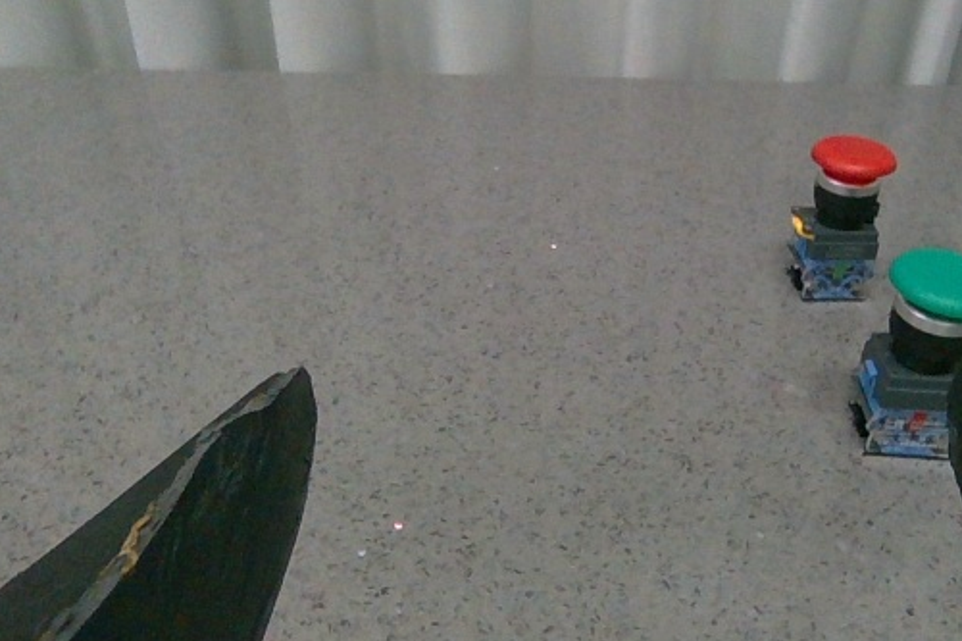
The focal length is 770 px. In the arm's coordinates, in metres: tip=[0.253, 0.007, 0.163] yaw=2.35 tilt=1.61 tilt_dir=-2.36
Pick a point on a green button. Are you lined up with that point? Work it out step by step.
Green button: at (943, 282)
Where the gripper would land if lowered straight down: below the picture
Offset right in the picture ≈ 0.130 m
Offset up in the picture ≈ 0.144 m
Picture right, in the arm's axes = (cos(yaw), sin(yaw)) = (cos(2.35), sin(2.35)) = (-0.703, 0.711)
Picture up, in the arm's axes = (-sin(yaw), cos(yaw)) = (-0.711, -0.703)
Move = offset right * picture right + offset up * picture up = 0.130 * (-0.703, 0.711) + 0.144 * (-0.711, -0.703) = (-0.194, -0.009) m
Target = tip + move = (0.253, 0.007) + (-0.194, -0.009) = (0.059, -0.002) m
Distance to move = sqrt((-0.194)^2 + (-0.009)^2) = 0.194 m
Lined up (within 0.02 m)? 0.194 >= 0.02, so no
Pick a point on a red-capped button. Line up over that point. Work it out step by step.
Red-capped button: at (853, 160)
Where the gripper would land if lowered straight down: below the picture
Offset right in the picture ≈ 0.132 m
Offset up in the picture ≈ 0.242 m
Picture right, in the arm's axes = (cos(yaw), sin(yaw)) = (cos(2.35), sin(2.35)) = (-0.703, 0.711)
Picture up, in the arm's axes = (-sin(yaw), cos(yaw)) = (-0.711, -0.703)
Move = offset right * picture right + offset up * picture up = 0.132 * (-0.703, 0.711) + 0.242 * (-0.711, -0.703) = (-0.265, -0.076) m
Target = tip + move = (0.253, 0.007) + (-0.265, -0.076) = (-0.012, -0.069) m
Distance to move = sqrt((-0.265)^2 + (-0.076)^2) = 0.276 m
Already lined up (within 0.02 m)? 0.276 >= 0.02, so no
